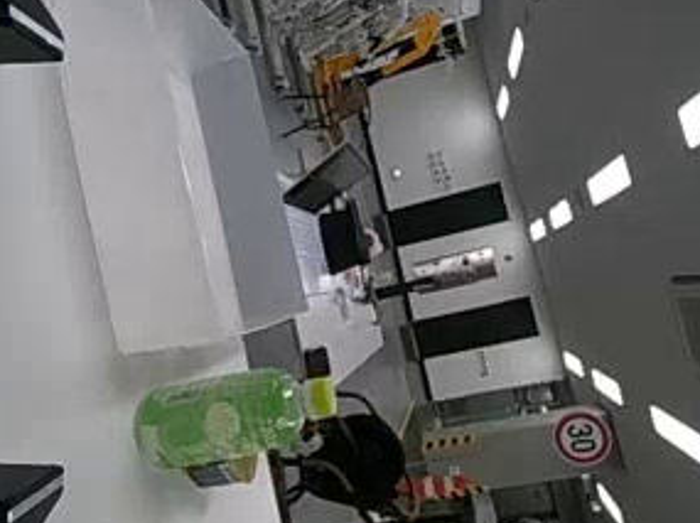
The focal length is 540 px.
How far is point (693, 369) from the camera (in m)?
4.155
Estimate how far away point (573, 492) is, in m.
8.996
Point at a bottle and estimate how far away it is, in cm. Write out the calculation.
Pixel: (232, 416)
Edge pixels: (135, 435), (335, 397)
Size in the image = √((335 − 135)² + (435 − 397)²) = 204 px
Real size ≈ 15.9 cm
Depth = focal length × real size ÷ size in the image = 540 × 15.9 ÷ 204 = 42.1 cm
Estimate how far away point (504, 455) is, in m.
7.615
